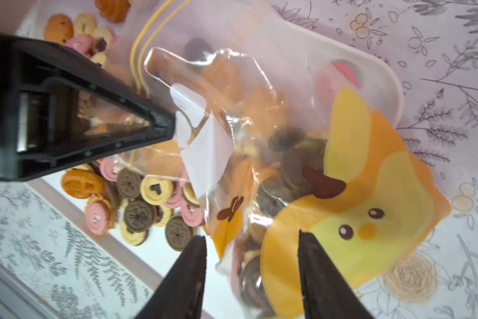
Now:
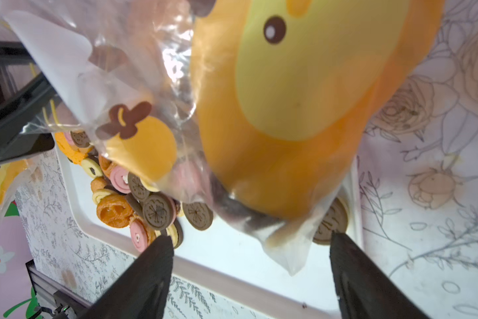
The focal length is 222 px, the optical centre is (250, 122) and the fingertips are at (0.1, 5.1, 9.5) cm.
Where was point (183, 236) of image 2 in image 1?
[147, 239]
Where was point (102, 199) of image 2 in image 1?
[76, 170]
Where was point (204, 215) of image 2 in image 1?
[184, 241]
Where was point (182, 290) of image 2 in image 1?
[114, 275]
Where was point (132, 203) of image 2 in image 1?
[111, 191]
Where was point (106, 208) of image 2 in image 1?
[77, 181]
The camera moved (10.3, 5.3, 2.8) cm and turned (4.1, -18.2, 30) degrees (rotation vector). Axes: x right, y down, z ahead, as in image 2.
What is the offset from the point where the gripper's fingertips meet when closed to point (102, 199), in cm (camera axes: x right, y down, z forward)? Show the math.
In image 1: (76, 170)
Lens distortion: small
Corrected for the turn = (76, 170) rotated by (-4.1, 18.2, -30) degrees = (207, 233)
Parallax in x = 207 - 102 = 105 px
Pixels from centre = 207 - 250 = -43 px
Depth = (focal length * move right - pixels from centre * move ahead) / parallax = (222 * 10.3 - (-43) * 2.8) / 105 = (2286.6 - (-120.4)) / 105 = 2407 / 105 = 22.9 cm
Right of the camera ~ -15.3 cm
Down from the camera ~ 7.4 cm
From the fingertips = (right, down, depth) - fingertips = (-15.3, 7.4, 22.9) - (0.1, 5.1, 9.5) = (-15.4, 2.3, 13.4) cm
Between the fingers? no
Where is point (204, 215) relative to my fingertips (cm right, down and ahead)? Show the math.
In image 1: (184, 241)
Lens distortion: small
Corrected for the turn = (184, 241) rotated by (-4.1, 18.2, -30) degrees = (327, 262)
Parallax in x = 327 - 204 = 123 px
Pixels from centre = 327 - 250 = 77 px
Depth = (focal length * move right - pixels from centre * move ahead) / parallax = (222 * 10.3 - 77 * 2.8) / 123 = (2286.6 - 215.6) / 123 = 2071 / 123 = 16.8 cm
Right of the camera ~ -3.5 cm
Down from the camera ~ 6.5 cm
From the fingertips = (right, down, depth) - fingertips = (-3.5, 6.5, 16.8) - (0.1, 5.1, 9.5) = (-3.6, 1.4, 7.3) cm
Between the fingers? no
